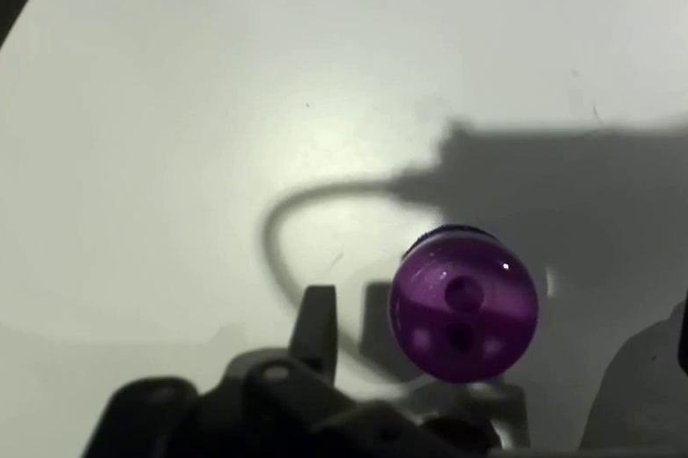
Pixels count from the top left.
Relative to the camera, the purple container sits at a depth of 192mm.
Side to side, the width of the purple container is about 46mm.
